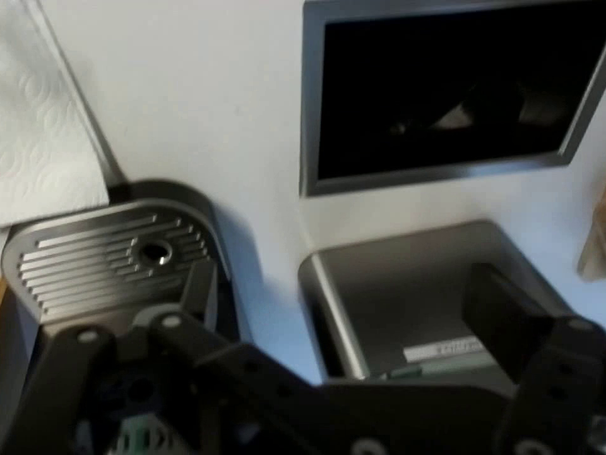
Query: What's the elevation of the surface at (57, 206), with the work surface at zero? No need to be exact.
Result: 1 inch
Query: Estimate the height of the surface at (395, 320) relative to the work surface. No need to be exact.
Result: 5 inches
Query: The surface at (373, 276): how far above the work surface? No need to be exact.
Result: 2 inches
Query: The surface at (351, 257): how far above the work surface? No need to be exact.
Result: 1 inch
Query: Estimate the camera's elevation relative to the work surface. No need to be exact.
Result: 14 inches
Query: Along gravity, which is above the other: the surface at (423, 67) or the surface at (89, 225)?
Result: The surface at (89, 225)
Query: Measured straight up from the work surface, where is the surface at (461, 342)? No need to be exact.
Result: 6 inches
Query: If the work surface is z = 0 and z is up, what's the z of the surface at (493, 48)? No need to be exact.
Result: 0 inches
